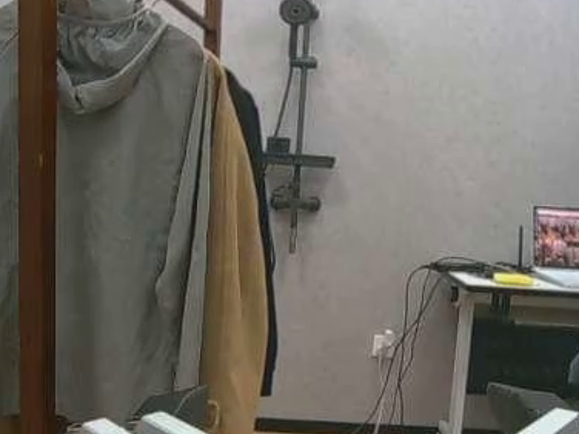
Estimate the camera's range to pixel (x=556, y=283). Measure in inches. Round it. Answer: I'd say 78 inches.
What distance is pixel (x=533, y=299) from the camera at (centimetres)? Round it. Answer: Around 197 centimetres.
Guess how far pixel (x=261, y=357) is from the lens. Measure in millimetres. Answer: The depth is 1042 millimetres.
